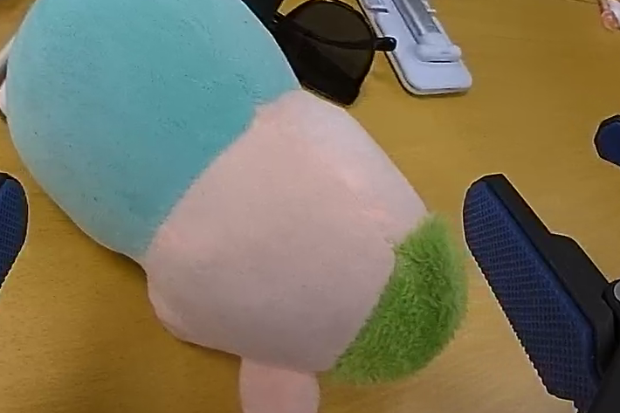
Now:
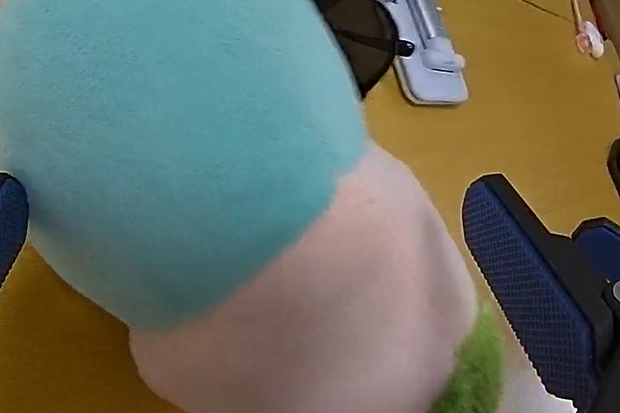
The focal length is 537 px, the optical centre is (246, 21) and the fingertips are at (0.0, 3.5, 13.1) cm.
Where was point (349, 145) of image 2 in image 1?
[263, 87]
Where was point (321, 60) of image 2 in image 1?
[236, 30]
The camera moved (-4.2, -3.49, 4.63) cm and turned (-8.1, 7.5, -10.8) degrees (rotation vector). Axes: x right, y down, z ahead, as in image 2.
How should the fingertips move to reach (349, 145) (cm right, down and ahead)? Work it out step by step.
Same point in image 1: (263, 87)
Lens distortion: small
Corrected for the turn = (263, 87) rotated by (8.1, -7.5, 10.8) degrees = (187, 7)
Parallax in x = 187 − 349 = -162 px
Pixels from centre = 187 − 246 = -59 px
Depth = (focal length × move right − pixels from centre × move ahead) / parallax = (537 × (-4.2) − (-59) × 4.63) / (-162) = (-2255.4 − (-273.17)) / (-162) = -1982.23 / (-162) = 12.2 cm
Right of the camera = (x − centre x) × depth / focal length = (349 − 246) × 12.2 / 537 = 2.3 cm
Down from the camera = (y − centre y) × depth / focal length = (145 − 21) × 12.2 / 537 = 2.8 cm
Offset = (right, down, depth) − fingertips = (2.3, 2.8, 12.2) − (0.0, 3.5, 13.1) = (2.3, -0.7, -0.9) cm
Would the fingertips close on that exact spot? maybe
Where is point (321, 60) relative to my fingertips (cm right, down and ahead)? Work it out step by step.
Same point in image 1: (236, 30)
Lens distortion: small
Corrected for the turn = (236, 30) rotated by (8.1, -7.5, 10.8) degrees = (171, -55)
Parallax in x = 171 − 321 = -150 px
Pixels from centre = 171 − 246 = -75 px
Depth = (focal length × move right − pixels from centre × move ahead) / parallax = (537 × (-4.2) − (-75) × 4.63) / (-150) = (-2255.4 − (-347.25)) / (-150) = -1908.15 / (-150) = 12.7 cm
Right of the camera = (x − centre x) × depth / focal length = (321 − 246) × 12.7 / 537 = 1.8 cm
Down from the camera = (y − centre y) × depth / focal length = (60 − 21) × 12.7 / 537 = 0.9 cm
Offset = (right, down, depth) − fingertips = (1.8, 0.9, 12.7) − (0.0, 3.5, 13.1) = (1.8, -2.6, -0.4) cm
Would the fingertips close on that exact spot? no
